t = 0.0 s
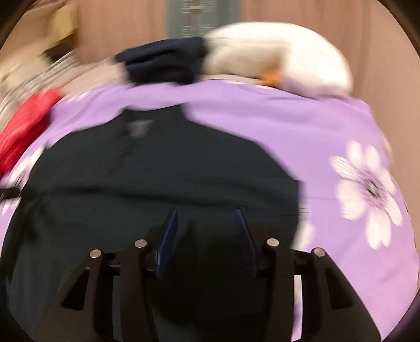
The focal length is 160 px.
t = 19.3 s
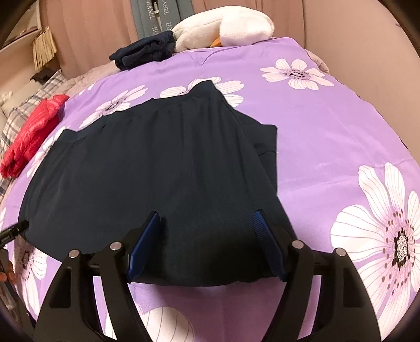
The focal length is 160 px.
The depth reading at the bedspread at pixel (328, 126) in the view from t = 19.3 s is 20.5 centimetres.
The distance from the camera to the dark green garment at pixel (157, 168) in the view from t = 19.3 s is 17.0 centimetres.
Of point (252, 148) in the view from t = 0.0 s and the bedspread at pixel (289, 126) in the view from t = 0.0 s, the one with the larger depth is the bedspread at pixel (289, 126) in the view from t = 0.0 s.
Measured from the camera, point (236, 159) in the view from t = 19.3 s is 15.5 centimetres away.
